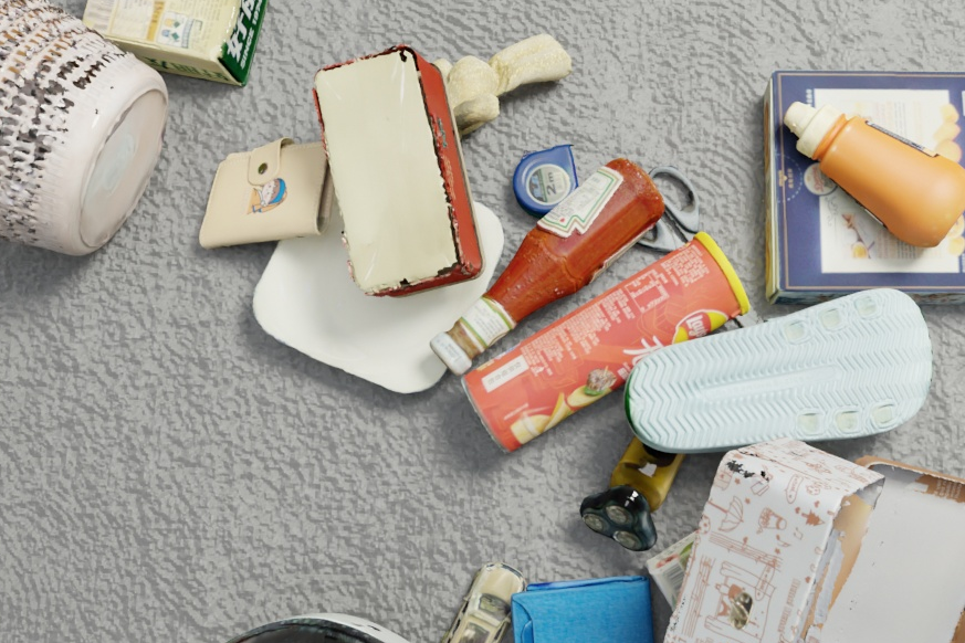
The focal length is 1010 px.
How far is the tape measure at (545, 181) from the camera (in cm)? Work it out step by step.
Edge pixels: (513, 191), (577, 173)
Physical size across the view ≈ 5.2 cm
Size in the image = √((577 − 513)² + (191 − 173)²) = 66 px
Distance from the camera = focal length × physical size / size in the image = 1010 × 5.2 / 66 = 79.6 cm
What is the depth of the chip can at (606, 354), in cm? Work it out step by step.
Edge pixels: (477, 416), (732, 265)
Physical size across the view ≈ 22.2 cm
Size in the image = √((732 − 477)² + (416 − 265)²) = 296 px
Distance from the camera = focal length × physical size / size in the image = 1010 × 22.2 / 296 = 75.8 cm
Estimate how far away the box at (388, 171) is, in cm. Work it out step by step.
Edge pixels: (370, 54), (421, 292)
Physical size across the view ≈ 17.4 cm
Size in the image = √((421 − 370)² + (292 − 54)²) = 243 px
Distance from the camera = focal length × physical size / size in the image = 1010 × 17.4 / 243 = 72.3 cm
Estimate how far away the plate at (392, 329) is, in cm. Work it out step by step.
Edge pixels: (253, 293), (484, 293)
Physical size across the view ≈ 18.1 cm
Size in the image = 484 − 253 = 231 px
Distance from the camera = focal length × physical size / size in the image = 1010 × 18.1 / 231 = 79.1 cm
